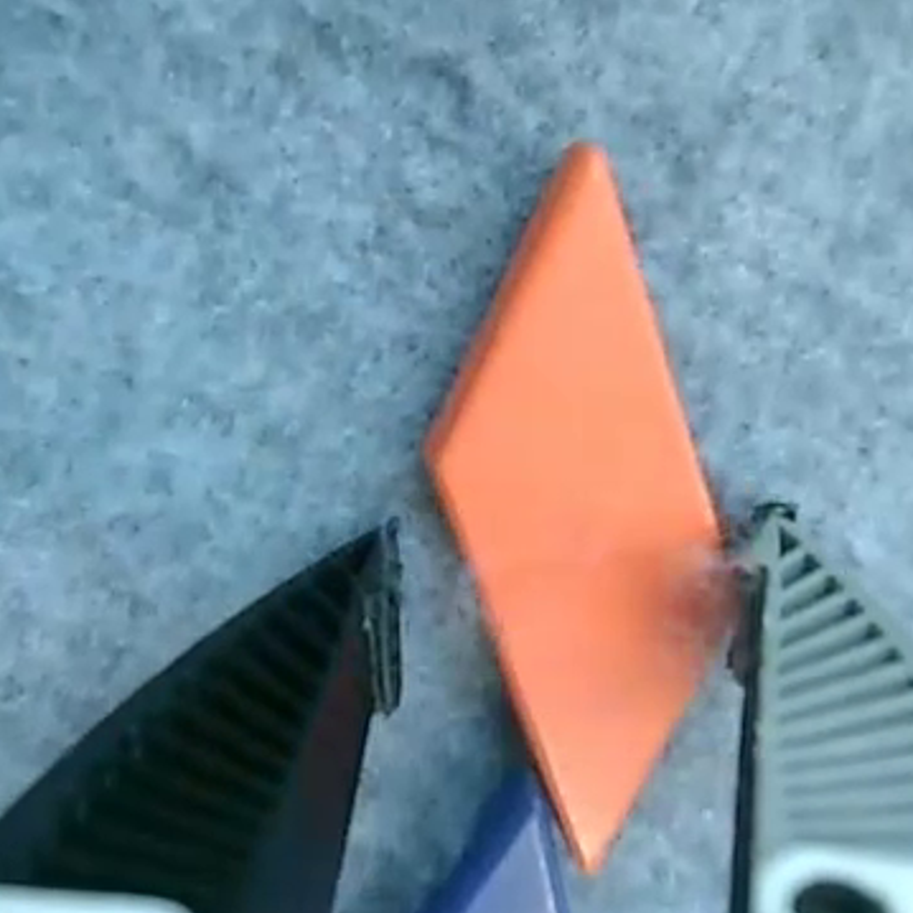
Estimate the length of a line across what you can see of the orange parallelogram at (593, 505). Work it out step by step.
Physical size: about 2.5 cm
Edge pixels: (457, 548), (702, 471)
Size in the image = sqrt((702 - 457)^2 + (548 - 471)^2) = 257 px
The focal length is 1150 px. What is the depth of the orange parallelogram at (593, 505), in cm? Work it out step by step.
Distance = focal length * physical size / size in the image = 1150 * 2.5 / 257 = 11.2 cm
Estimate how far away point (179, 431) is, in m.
0.116
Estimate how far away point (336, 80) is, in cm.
11.1
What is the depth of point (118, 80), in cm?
11.0
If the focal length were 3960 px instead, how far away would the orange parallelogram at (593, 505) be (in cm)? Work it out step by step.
Distance = focal length * physical size / size in the image = 3960 * 2.5 / 257 = 38.5 cm
